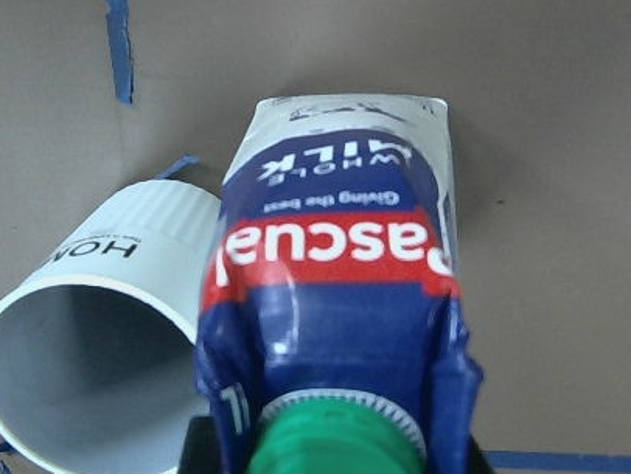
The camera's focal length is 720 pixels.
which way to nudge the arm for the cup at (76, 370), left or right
Left
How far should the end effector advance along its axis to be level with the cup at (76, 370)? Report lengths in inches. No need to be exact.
5 inches
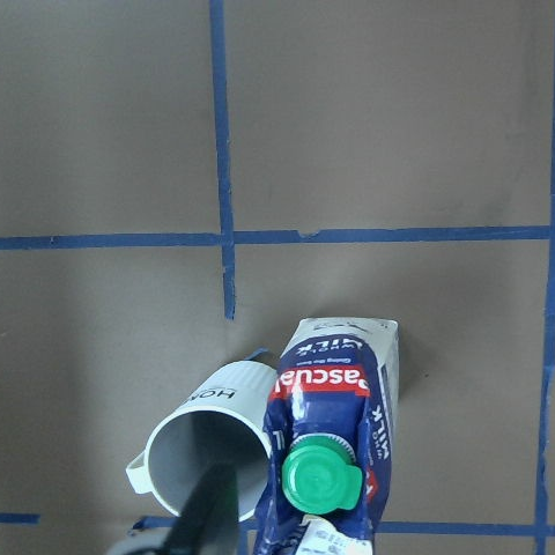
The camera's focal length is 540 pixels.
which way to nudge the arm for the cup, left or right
Left
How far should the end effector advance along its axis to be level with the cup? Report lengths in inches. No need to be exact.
10 inches
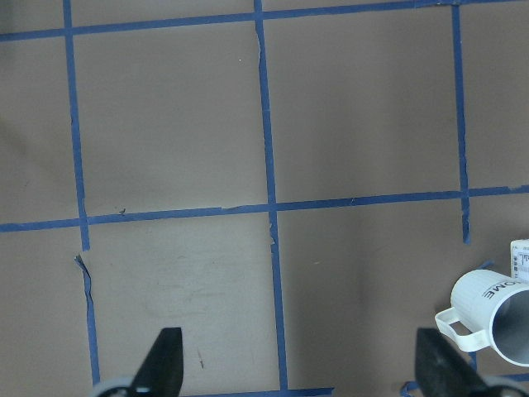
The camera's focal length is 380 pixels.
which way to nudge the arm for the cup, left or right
Right
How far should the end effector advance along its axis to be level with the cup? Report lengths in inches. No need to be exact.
9 inches
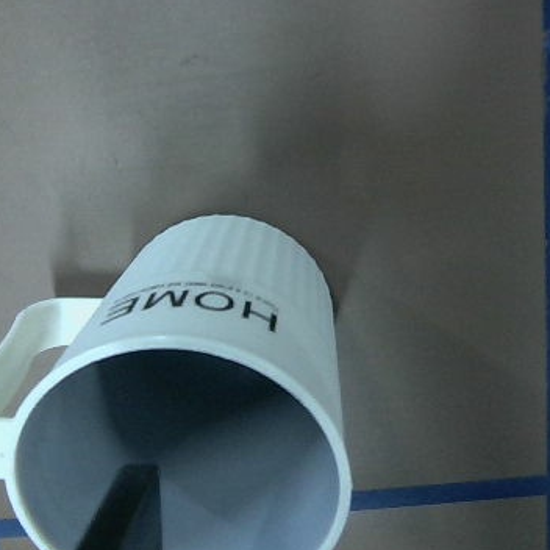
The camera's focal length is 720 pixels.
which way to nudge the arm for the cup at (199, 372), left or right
Left
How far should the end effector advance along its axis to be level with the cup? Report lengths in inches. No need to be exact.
4 inches
